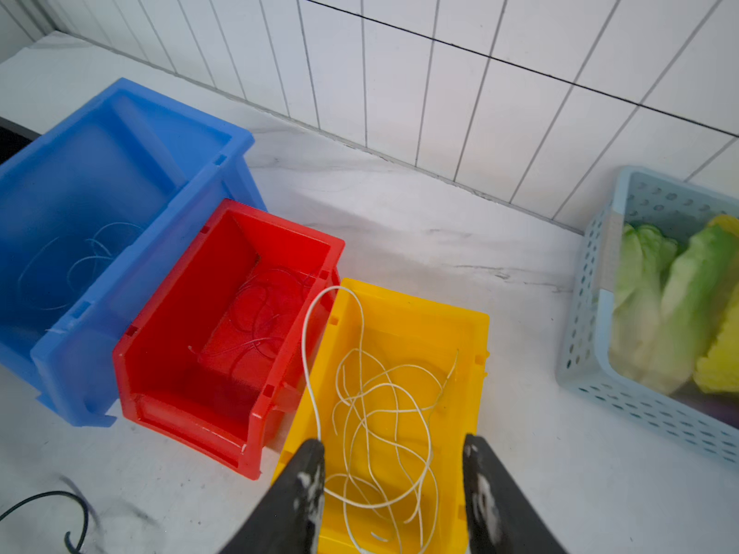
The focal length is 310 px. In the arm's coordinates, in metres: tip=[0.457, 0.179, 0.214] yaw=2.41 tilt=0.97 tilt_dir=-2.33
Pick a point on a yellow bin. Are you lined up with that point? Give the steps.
Yellow bin: at (432, 335)
Going straight down, the gripper lands at: (383, 460)
Offset right in the image ≈ 0.041 m
Offset up in the image ≈ 0.092 m
Image right, in the arm's axes = (cos(yaw), sin(yaw)) = (cos(2.41), sin(2.41)) = (-0.744, 0.668)
Image up, in the arm's axes = (-sin(yaw), cos(yaw)) = (-0.668, -0.744)
Move = offset right × image right + offset up × image up = 0.041 × (-0.744, 0.668) + 0.092 × (-0.668, -0.744) = (-0.092, -0.041) m
Target = tip + move = (0.457, 0.179) + (-0.092, -0.041) = (0.365, 0.138) m
Length of the move = √((-0.092)² + (-0.041)²) = 0.101 m
Lined up (within 0.02 m)? 0.101 ≥ 0.02, so no
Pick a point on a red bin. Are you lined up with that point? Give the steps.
Red bin: at (208, 352)
Going straight down, the gripper lands at: (383, 460)
Offset right in the image ≈ -0.170 m
Offset up in the image ≈ 0.081 m
Image right, in the arm's axes = (cos(yaw), sin(yaw)) = (cos(2.41), sin(2.41)) = (-0.744, 0.668)
Image up, in the arm's axes = (-sin(yaw), cos(yaw)) = (-0.668, -0.744)
Move = offset right × image right + offset up × image up = -0.170 × (-0.744, 0.668) + 0.081 × (-0.668, -0.744) = (0.072, -0.174) m
Target = tip + move = (0.457, 0.179) + (0.072, -0.174) = (0.529, 0.005) m
Length of the move = √(0.072² + (-0.174)²) = 0.188 m
Lined up (within 0.02 m)? 0.188 ≥ 0.02, so no
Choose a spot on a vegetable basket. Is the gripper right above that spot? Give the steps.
Vegetable basket: at (651, 199)
Going straight down, the gripper lands at: (383, 460)
Offset right in the image ≈ 0.261 m
Offset up in the image ≈ 0.217 m
Image right, in the arm's axes = (cos(yaw), sin(yaw)) = (cos(2.41), sin(2.41)) = (-0.744, 0.668)
Image up, in the arm's axes = (-sin(yaw), cos(yaw)) = (-0.668, -0.744)
Move = offset right × image right + offset up × image up = 0.261 × (-0.744, 0.668) + 0.217 × (-0.668, -0.744) = (-0.339, 0.013) m
Target = tip + move = (0.457, 0.179) + (-0.339, 0.013) = (0.118, 0.192) m
Length of the move = √((-0.339)² + 0.013²) = 0.339 m
Lined up (within 0.02 m)? 0.339 ≥ 0.02, so no
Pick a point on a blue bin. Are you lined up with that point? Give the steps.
Blue bin: at (84, 218)
Going straight down, the gripper lands at: (383, 460)
Offset right in the image ≈ -0.296 m
Offset up in the image ≈ 0.188 m
Image right, in the arm's axes = (cos(yaw), sin(yaw)) = (cos(2.41), sin(2.41)) = (-0.744, 0.668)
Image up, in the arm's axes = (-sin(yaw), cos(yaw)) = (-0.668, -0.744)
Move = offset right × image right + offset up × image up = -0.296 × (-0.744, 0.668) + 0.188 × (-0.668, -0.744) = (0.095, -0.338) m
Target = tip + move = (0.457, 0.179) + (0.095, -0.338) = (0.552, -0.159) m
Length of the move = √(0.095² + (-0.338)²) = 0.351 m
Lined up (within 0.02 m)? 0.351 ≥ 0.02, so no
